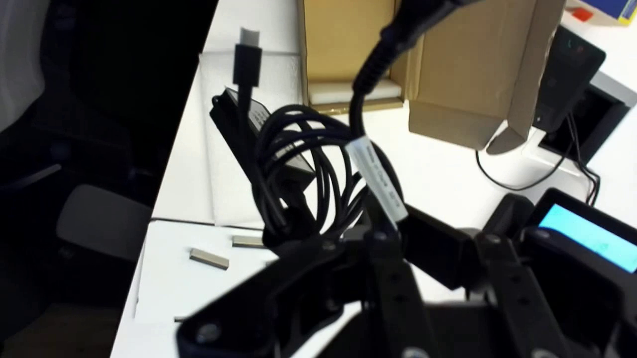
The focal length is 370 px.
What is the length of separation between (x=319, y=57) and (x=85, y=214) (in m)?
0.397

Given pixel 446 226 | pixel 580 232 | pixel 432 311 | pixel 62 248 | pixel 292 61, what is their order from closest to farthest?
pixel 432 311 → pixel 446 226 → pixel 292 61 → pixel 580 232 → pixel 62 248

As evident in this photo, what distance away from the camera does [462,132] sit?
16.45 inches

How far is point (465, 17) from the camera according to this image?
1.277 ft

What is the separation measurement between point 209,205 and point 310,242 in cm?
41.8

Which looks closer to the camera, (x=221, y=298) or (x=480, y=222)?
(x=221, y=298)

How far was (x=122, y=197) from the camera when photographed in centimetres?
52.9

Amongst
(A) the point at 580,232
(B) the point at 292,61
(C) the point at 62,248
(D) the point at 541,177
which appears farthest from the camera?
(C) the point at 62,248

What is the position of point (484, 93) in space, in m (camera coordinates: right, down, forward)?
(0.175, -0.093, 0.390)

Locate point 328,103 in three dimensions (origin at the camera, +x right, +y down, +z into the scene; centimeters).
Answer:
(1.0, -10.0, 47.4)

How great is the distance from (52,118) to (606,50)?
1.339 metres

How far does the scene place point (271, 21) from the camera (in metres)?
0.413

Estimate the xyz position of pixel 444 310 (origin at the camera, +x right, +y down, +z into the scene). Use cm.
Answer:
(3.2, 3.3, 9.4)

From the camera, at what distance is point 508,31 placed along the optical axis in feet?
1.185

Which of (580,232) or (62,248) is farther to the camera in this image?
(62,248)

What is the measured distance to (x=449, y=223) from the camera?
2.156 feet

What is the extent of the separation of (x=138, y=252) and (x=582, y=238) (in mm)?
690

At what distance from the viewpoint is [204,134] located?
0.460 meters

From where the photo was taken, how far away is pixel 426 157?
1.863 feet

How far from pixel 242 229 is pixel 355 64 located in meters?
0.285

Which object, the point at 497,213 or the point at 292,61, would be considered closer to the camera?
the point at 292,61

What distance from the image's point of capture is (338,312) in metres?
0.125

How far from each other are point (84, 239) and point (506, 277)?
58.9 centimetres
